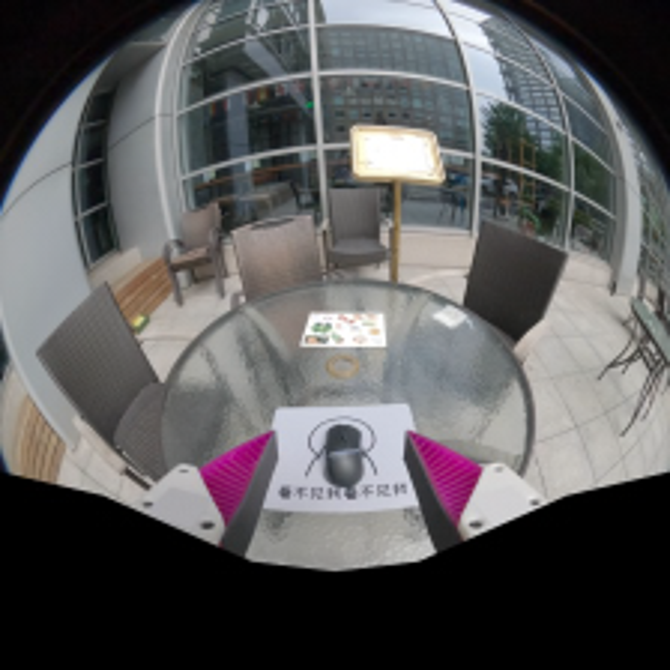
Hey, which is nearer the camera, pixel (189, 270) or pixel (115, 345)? pixel (115, 345)
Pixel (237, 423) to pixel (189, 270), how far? 317 cm
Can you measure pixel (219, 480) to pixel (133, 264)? 373 cm
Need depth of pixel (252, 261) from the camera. 143 cm
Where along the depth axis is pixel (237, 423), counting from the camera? 48 cm
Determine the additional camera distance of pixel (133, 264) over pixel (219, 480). 247 cm
